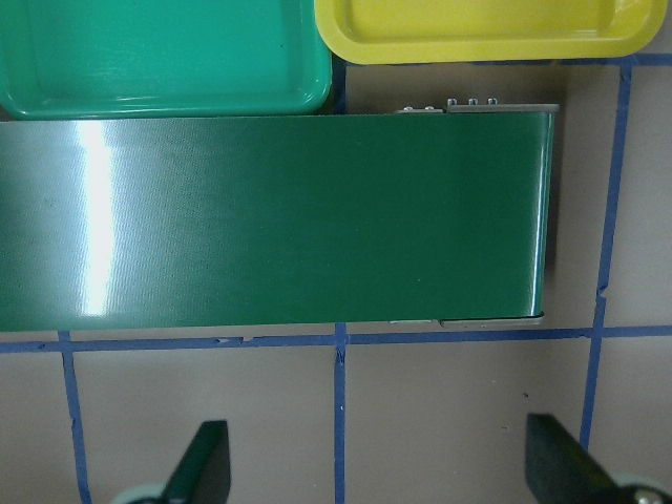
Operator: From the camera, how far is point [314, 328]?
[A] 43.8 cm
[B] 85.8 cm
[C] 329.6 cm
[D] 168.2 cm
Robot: [A]
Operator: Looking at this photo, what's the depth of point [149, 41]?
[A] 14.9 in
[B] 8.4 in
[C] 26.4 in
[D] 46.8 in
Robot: [A]
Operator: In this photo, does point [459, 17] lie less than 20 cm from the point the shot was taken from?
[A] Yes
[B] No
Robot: [B]
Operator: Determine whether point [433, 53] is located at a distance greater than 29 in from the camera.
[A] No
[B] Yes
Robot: [A]
